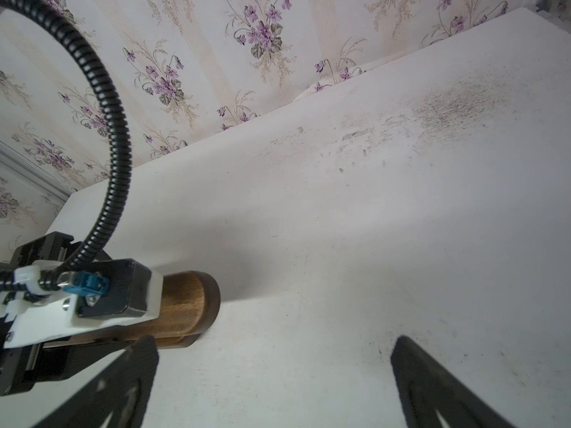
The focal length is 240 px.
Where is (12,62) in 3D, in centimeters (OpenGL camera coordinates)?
(-56.9, 29.5, -46.0)

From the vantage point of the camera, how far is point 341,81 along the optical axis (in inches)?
20.24

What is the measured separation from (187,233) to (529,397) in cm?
40.7

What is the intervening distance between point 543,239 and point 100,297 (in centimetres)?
34.9

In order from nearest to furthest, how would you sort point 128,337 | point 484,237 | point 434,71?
point 128,337, point 484,237, point 434,71

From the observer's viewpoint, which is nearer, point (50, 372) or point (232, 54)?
point (50, 372)

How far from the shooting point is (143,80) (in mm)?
499

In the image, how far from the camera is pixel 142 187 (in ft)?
1.815

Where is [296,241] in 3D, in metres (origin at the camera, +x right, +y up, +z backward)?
(0.013, -0.033, -0.308)

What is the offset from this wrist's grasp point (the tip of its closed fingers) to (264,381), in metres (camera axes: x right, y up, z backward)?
(-0.015, -0.103, -0.140)

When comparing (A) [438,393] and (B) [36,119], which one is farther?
(B) [36,119]

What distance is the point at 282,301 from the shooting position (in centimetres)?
27.1

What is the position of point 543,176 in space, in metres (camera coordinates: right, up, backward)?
(0.244, 0.033, -0.245)

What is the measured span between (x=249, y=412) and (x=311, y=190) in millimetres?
249

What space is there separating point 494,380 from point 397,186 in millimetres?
184

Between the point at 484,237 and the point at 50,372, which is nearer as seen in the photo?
the point at 50,372

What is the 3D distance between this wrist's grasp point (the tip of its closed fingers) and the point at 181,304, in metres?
0.136

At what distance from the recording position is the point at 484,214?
0.246 m

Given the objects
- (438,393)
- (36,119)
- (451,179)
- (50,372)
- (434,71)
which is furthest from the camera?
(36,119)

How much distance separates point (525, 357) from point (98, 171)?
0.904m

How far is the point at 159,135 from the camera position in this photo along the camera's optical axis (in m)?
0.592

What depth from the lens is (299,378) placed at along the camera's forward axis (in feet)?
0.740

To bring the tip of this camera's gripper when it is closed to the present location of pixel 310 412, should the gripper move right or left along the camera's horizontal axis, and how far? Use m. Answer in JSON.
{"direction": "right", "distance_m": 0.027}

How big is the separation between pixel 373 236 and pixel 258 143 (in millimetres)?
283

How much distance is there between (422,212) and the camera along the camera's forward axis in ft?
0.881

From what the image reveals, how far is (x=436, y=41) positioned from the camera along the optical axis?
46.4 cm

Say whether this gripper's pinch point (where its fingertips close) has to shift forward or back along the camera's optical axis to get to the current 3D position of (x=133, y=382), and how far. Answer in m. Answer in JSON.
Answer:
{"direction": "back", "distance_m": 0.017}
